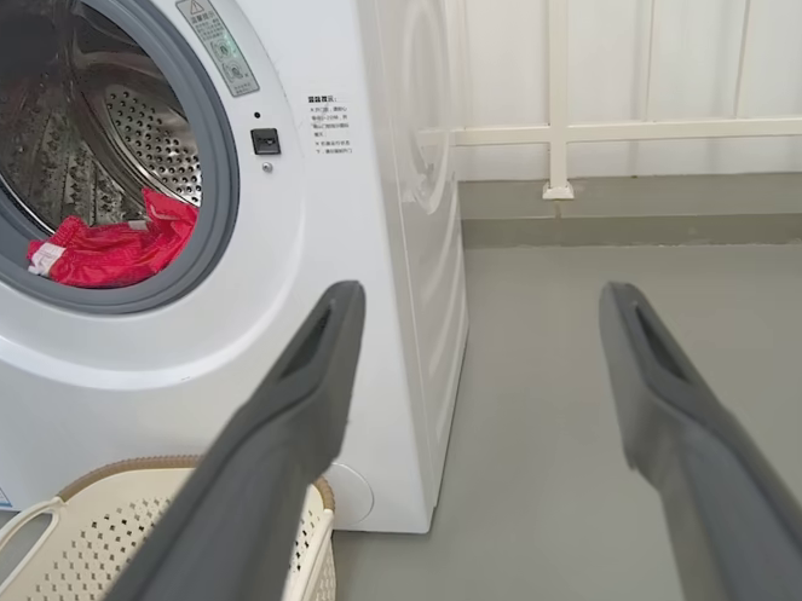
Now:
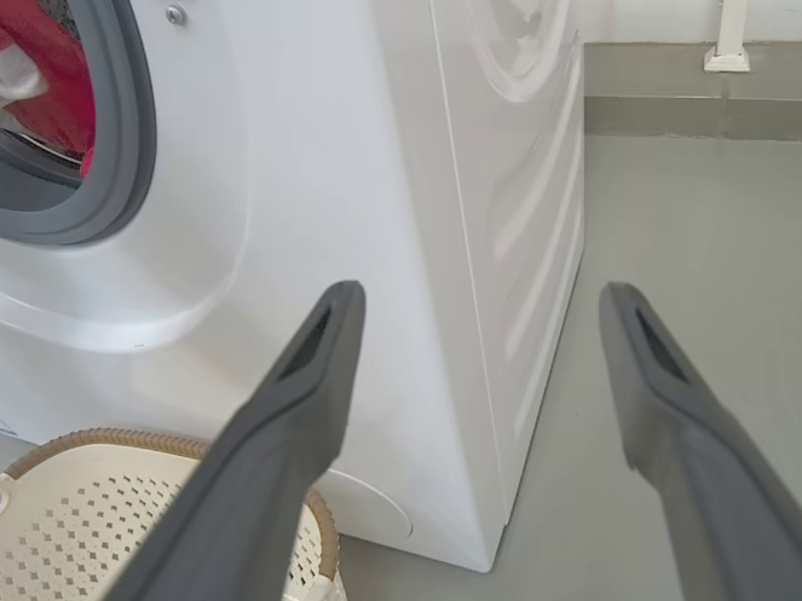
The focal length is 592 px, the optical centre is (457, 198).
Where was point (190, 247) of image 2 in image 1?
[237, 302]
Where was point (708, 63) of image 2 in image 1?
[544, 193]
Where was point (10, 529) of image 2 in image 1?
[58, 544]
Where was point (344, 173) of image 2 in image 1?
[354, 242]
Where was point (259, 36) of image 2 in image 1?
[321, 177]
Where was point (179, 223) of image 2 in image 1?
[233, 286]
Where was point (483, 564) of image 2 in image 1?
[425, 529]
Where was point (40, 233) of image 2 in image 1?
[113, 306]
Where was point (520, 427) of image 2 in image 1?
[436, 433]
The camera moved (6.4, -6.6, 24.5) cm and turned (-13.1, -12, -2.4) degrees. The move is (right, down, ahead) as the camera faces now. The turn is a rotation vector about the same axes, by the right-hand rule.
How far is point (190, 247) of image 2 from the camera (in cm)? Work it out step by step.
Same point in image 1: (237, 302)
Lens distortion: small
Without the rotation = (237, 302) rotated by (13.1, 12, 2.4) degrees = (371, 157)
Shift in x = 371 - 190 = 181 px
Pixels from centre = 371 - 457 = -86 px
Depth = (focal length * move right - pixels from centre * move ahead) / shift = (592 * 6.4 - (-86) * 24.5) / 181 = (3788.8 - (-2107)) / 181 = 5895.8 / 181 = 32.6 cm
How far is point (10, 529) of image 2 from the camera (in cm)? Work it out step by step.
Same point in image 1: (58, 544)
Lens distortion: too large to triangulate
Estimated depth ~ 40.9 cm
